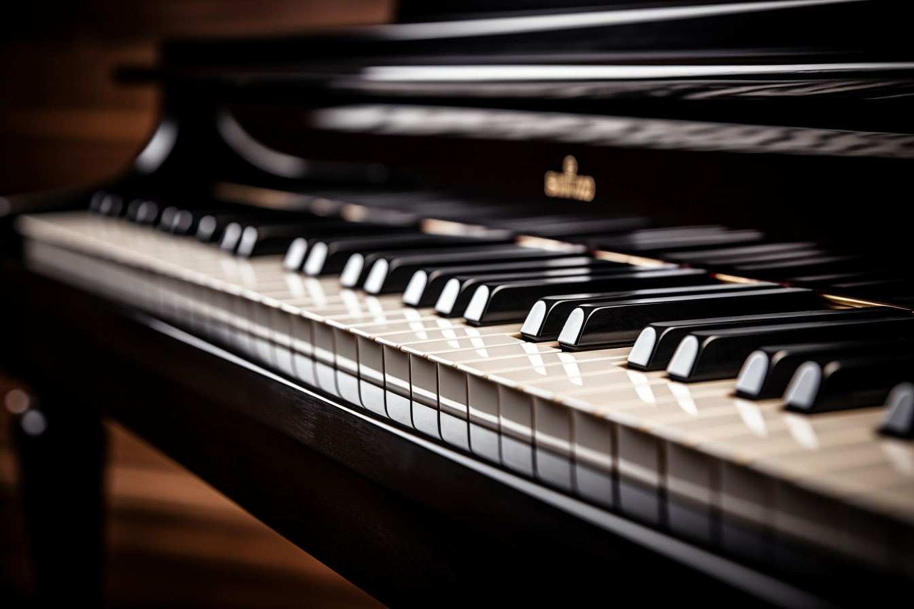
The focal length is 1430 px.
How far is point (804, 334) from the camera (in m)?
0.405
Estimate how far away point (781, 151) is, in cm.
48.7
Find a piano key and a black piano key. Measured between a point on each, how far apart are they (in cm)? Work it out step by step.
Piano key: pixel (672, 308), depth ≈ 45.0 cm
Black piano key: pixel (674, 330), depth ≈ 41.3 cm
Difference across the image ≈ 0.8 cm
Depth difference = 45.0 − 41.3 = 3.7 cm
Straight-line distance = √(difference across the image² + depth difference²) = √(0.8² + 3.7²) = 3.8 cm
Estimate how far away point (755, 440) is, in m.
0.351
